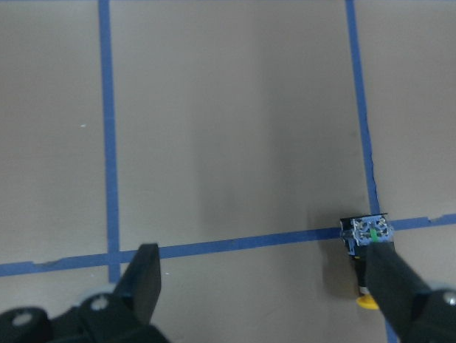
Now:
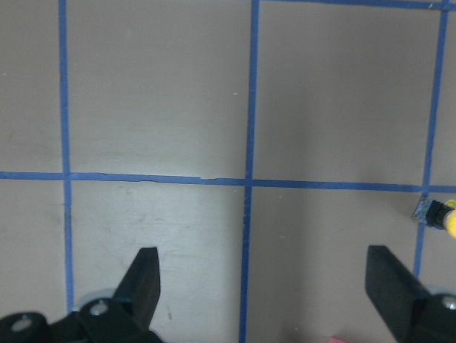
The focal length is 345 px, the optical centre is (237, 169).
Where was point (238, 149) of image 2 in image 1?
[94, 207]
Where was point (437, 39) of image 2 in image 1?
[345, 34]
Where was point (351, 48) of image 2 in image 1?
[239, 53]
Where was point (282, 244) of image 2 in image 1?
out of view
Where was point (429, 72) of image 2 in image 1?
[345, 73]
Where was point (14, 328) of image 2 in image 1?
on the gripper
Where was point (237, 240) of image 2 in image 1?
out of view
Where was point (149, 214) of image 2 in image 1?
out of view
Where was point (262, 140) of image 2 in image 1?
[130, 188]
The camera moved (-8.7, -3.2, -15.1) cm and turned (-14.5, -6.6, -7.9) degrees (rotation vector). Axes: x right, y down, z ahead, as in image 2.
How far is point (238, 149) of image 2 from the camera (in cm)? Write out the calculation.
Same point in image 1: (94, 207)
Lens distortion: small
With the camera's turn undone = (94, 207) rotated by (14.5, 6.6, 7.9) degrees = (140, 103)
Disparity in x = 140 - 238 = -98 px
Pixels from centre = 140 - 237 = -97 px
Depth = (focal length * move right - pixels from centre * move ahead) / disparity = (345 * (-8.7) - (-97) * (-15.1)) / (-98) = (-3001.5 - 1464.7) / (-98) = -4466.2 / (-98) = 45.6 cm
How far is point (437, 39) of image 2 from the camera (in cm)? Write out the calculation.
Same point in image 1: (345, 34)
Lens distortion: small
With the camera's turn undone = (345, 34) rotated by (14.5, 6.6, 7.9) degrees = (439, -67)
Disparity in y = -67 - 39 = -106 px
Pixels from centre = -67 - 169 = -236 px
Depth = (focal length * move down - pixels from centre * move ahead) / disparity = (345 * (-3.2) - (-236) * (-15.1)) / (-106) = (-1104 - 3563.6) / (-106) = -4667.6 / (-106) = 44.0 cm
